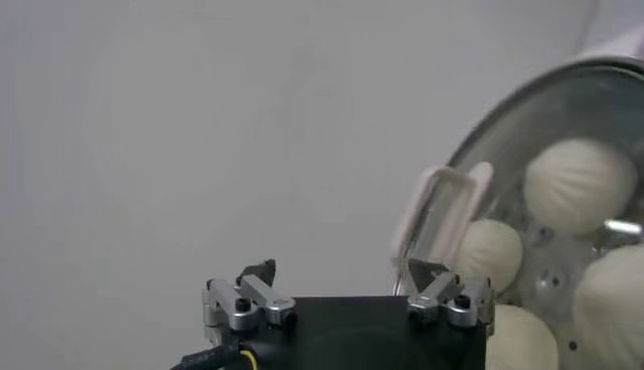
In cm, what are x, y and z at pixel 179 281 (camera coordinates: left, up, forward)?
(23.7, -15.1, 53.5)

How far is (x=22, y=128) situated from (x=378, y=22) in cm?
60.5

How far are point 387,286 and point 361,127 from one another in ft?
0.898

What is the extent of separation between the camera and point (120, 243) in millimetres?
529

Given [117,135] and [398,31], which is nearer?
[117,135]

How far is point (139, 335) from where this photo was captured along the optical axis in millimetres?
530

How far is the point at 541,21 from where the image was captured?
0.602m

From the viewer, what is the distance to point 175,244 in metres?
0.535

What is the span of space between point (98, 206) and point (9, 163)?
150 mm

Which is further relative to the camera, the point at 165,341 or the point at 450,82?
the point at 450,82

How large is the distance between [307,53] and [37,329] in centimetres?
62.0

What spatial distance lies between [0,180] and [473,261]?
68.7 centimetres

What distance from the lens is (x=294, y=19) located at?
0.553 m

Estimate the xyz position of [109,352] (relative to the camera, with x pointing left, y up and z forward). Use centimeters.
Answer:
(34.8, -26.4, 52.7)

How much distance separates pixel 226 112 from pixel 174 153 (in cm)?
10.8

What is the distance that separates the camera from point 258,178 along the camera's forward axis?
0.546 meters

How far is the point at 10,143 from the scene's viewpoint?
51.7 cm

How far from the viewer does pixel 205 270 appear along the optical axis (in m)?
0.539

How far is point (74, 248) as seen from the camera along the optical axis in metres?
0.523

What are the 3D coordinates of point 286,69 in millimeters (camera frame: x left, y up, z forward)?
(65, 197, 551)
